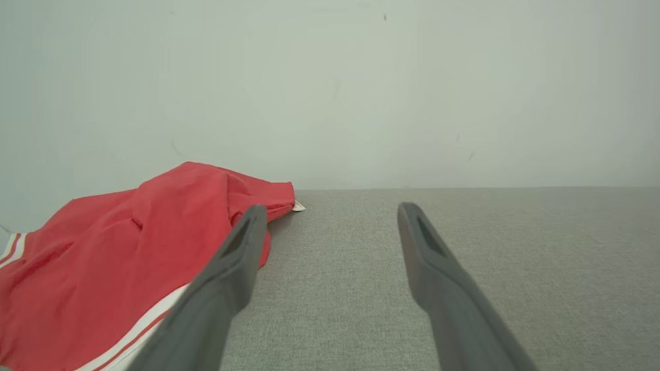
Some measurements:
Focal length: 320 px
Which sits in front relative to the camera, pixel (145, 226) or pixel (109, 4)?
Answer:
Pixel (145, 226).
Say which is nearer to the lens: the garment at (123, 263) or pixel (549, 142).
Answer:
The garment at (123, 263).
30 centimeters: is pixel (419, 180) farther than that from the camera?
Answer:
Yes.
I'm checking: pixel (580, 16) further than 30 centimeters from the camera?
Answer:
Yes.
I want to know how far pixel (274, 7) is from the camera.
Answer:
55.7 centimeters.
